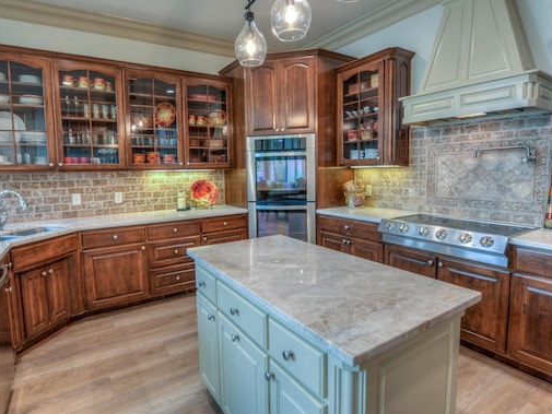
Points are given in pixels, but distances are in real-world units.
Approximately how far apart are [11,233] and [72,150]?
0.93 metres

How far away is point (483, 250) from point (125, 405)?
2.56m

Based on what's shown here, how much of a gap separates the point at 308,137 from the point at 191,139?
138cm

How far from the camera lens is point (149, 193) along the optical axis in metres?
3.76

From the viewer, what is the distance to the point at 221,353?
1702mm

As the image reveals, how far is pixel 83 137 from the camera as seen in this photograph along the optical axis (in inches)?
123

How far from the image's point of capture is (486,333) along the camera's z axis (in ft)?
7.89

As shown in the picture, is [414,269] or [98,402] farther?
[414,269]

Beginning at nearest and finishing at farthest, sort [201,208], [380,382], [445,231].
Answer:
[380,382]
[445,231]
[201,208]

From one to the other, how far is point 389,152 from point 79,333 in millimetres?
3341

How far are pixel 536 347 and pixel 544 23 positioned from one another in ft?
7.63

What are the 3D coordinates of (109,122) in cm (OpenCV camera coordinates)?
(-175, -89, 326)

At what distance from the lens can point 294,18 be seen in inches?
65.1

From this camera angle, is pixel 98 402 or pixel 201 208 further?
pixel 201 208

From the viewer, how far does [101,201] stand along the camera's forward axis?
3.47m

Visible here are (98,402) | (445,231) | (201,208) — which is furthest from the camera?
(201,208)

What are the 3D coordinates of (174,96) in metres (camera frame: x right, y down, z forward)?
(-1.17, -1.27, 3.59)

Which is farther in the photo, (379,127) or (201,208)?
(201,208)

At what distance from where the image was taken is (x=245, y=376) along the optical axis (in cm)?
149

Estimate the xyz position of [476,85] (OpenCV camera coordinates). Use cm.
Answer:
(149, -91, 246)

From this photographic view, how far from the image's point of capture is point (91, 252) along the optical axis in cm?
295

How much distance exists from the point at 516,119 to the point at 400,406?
2.56 m

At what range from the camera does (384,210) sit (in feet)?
11.8
